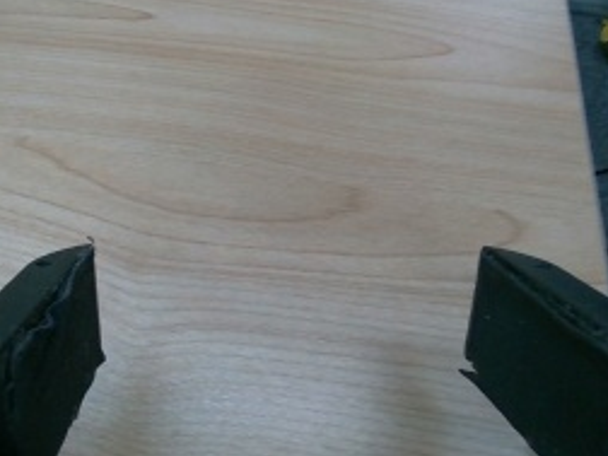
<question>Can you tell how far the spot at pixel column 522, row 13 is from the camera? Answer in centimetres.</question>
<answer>18.7 centimetres</answer>
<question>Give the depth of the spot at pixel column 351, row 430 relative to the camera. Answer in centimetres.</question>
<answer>11.5 centimetres</answer>
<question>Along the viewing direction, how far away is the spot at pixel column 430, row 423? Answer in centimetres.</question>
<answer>11.8 centimetres</answer>
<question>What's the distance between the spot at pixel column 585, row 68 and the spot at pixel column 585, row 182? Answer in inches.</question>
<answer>41.6 inches</answer>
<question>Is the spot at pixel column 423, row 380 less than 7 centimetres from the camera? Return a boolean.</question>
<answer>false</answer>
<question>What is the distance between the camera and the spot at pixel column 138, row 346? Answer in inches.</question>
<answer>4.6 inches</answer>
